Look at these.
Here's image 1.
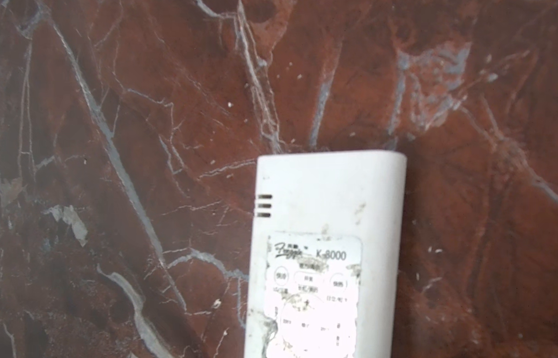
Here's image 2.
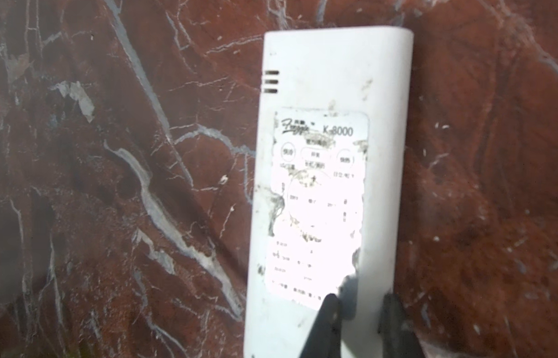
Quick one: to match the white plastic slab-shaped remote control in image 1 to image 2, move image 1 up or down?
up
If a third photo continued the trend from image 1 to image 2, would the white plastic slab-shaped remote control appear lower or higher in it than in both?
higher
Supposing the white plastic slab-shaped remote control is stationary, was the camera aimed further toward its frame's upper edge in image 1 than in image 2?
yes
